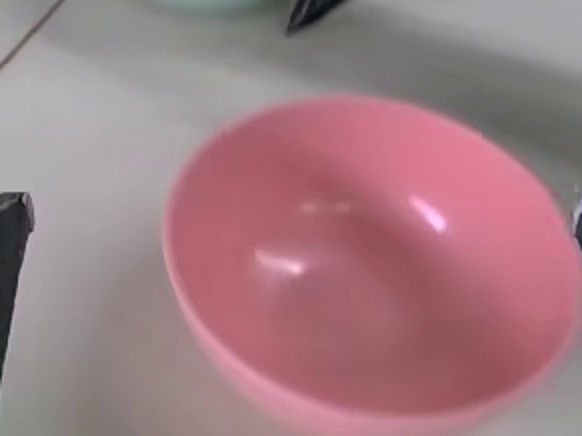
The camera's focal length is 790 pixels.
Estimate the camera's range to point [387, 327]. Measure in centimeters.
Answer: 28.2
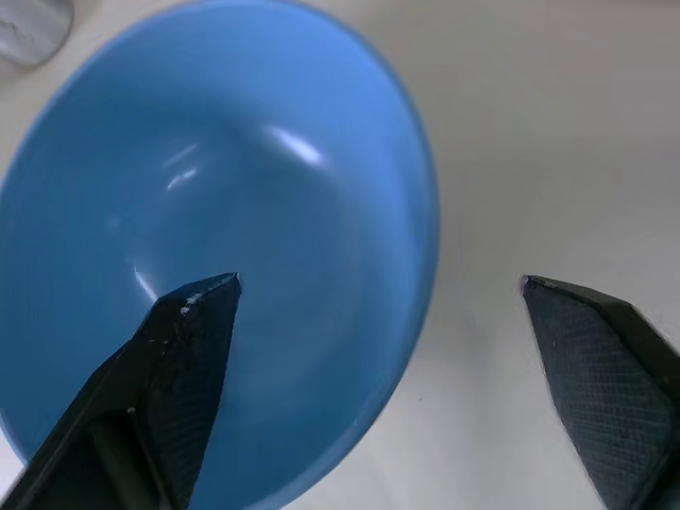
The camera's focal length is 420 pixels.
Estimate the camera's range to point [256, 191]. Measure in centimeters.
Answer: 14.2
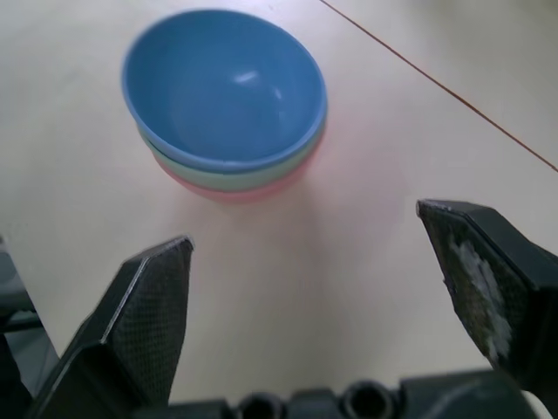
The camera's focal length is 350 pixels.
Estimate the camera's range to point [122, 346]. Measure in centimeters.
Answer: 6.3
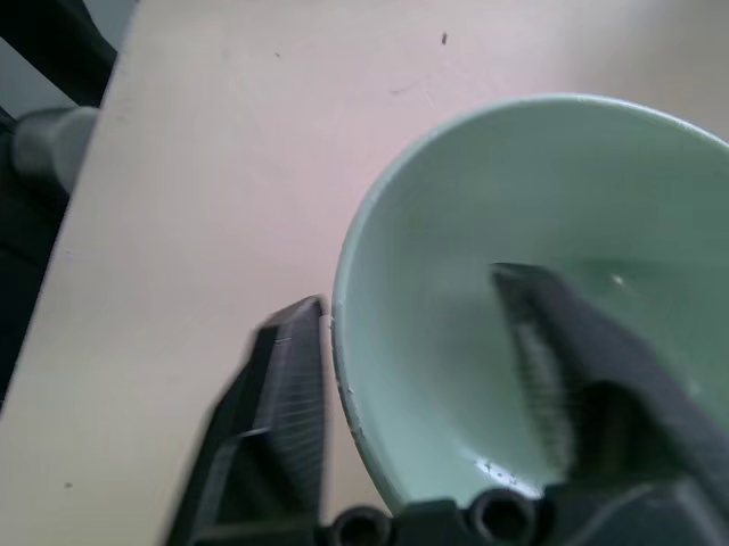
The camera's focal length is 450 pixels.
Estimate the camera's range to point [531, 344]. Measure in centimeters.
Answer: 8.0
